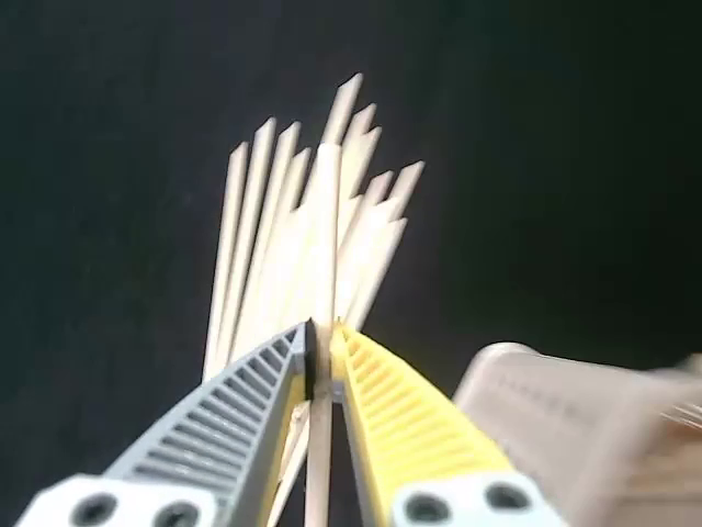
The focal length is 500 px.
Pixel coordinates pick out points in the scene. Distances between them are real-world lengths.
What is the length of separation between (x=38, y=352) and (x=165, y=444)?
25.8 cm

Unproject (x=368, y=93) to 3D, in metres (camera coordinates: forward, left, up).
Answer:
(0.309, -0.018, 0.101)

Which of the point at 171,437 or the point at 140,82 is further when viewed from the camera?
the point at 140,82

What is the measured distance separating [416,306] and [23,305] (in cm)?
23.6

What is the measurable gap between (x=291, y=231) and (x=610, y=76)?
0.716 ft

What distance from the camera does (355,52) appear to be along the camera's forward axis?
12.22 inches

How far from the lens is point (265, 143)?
308 mm

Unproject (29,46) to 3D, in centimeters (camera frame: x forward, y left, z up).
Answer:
(31.2, 19.5, 13.2)

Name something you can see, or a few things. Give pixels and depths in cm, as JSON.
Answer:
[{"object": "loose chopsticks", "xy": [275, 231], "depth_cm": 30.4}]

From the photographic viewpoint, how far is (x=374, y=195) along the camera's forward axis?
304mm

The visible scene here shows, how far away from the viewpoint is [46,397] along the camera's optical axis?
0.30 metres

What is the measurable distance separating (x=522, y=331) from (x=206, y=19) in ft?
0.89

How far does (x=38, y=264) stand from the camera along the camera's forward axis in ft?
0.99

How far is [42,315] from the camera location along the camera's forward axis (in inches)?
11.82

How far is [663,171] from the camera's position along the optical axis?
0.30 m

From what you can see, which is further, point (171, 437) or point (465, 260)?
point (465, 260)

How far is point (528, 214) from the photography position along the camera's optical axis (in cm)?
30.2
